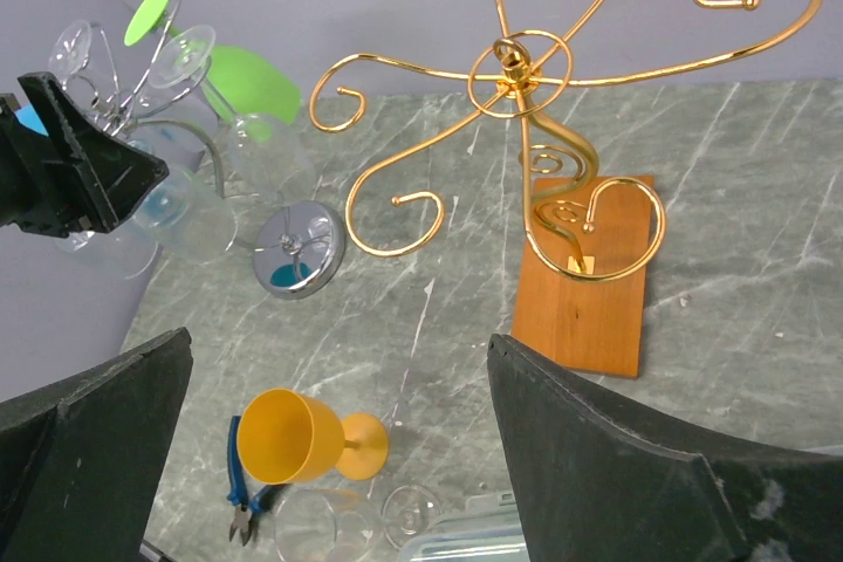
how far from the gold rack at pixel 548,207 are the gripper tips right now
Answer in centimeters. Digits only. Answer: 34.3
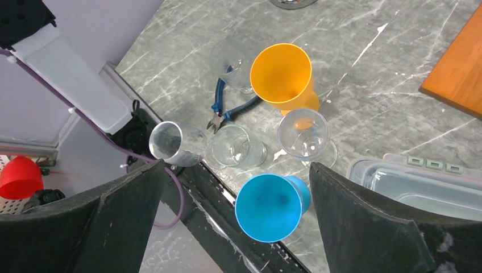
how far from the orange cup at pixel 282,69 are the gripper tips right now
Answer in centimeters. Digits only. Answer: 26.6
